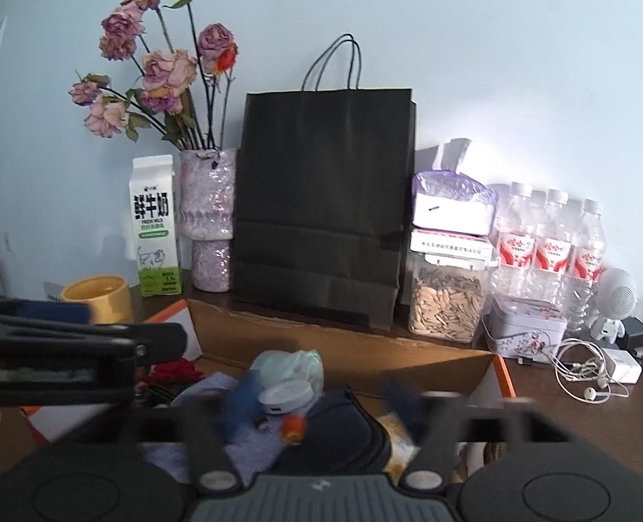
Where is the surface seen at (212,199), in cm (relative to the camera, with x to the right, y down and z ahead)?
(-17.1, -10.0, 52.9)

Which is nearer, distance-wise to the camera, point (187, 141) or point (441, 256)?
point (441, 256)

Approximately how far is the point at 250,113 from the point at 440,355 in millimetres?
423

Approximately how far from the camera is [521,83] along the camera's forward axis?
17.08 inches

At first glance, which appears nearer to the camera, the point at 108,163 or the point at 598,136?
the point at 598,136

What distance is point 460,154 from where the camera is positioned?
1.277ft

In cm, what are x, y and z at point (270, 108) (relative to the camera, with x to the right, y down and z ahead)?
(-7.5, -22.7, 48.3)

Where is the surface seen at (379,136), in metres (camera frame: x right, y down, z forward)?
(0.074, -0.162, 0.430)

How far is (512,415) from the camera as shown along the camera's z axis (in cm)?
7.4

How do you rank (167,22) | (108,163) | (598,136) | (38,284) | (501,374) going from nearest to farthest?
(501,374) < (598,136) < (167,22) < (108,163) < (38,284)

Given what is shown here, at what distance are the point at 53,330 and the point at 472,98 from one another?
57.0cm

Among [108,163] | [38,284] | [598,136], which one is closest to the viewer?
[598,136]

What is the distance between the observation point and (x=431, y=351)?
30.1 centimetres

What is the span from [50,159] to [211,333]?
988 millimetres

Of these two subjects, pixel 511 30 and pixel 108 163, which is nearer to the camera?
pixel 511 30

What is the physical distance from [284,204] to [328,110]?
15.0 cm

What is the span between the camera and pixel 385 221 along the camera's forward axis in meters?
0.45

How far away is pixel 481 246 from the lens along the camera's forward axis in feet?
1.27

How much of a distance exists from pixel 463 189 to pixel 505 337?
197 millimetres

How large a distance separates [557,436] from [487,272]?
38.1cm

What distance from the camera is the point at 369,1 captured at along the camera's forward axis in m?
0.47

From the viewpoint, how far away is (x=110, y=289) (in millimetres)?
417

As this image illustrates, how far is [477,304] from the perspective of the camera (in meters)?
0.43
